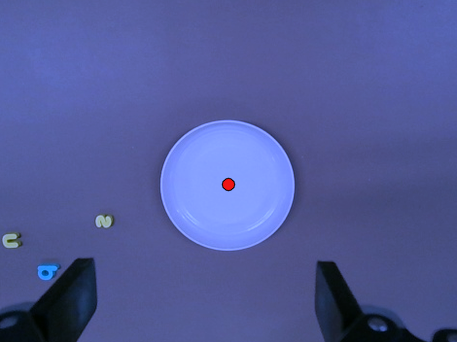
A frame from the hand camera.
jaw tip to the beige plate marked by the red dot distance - 16 inches
